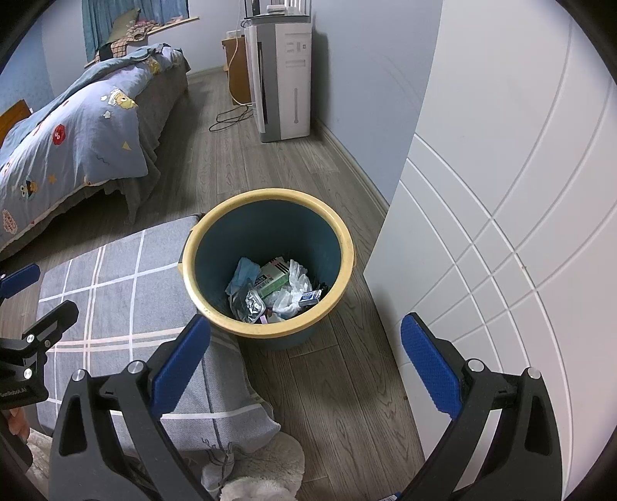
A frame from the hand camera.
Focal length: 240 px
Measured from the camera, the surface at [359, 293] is 58.9 cm away.
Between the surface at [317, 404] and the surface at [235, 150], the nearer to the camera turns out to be the surface at [317, 404].
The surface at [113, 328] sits 29.2 cm from the camera.
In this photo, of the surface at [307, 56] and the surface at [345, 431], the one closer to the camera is the surface at [345, 431].
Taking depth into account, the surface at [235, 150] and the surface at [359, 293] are 82.0 cm apart.
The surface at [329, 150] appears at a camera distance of 95.9 cm.
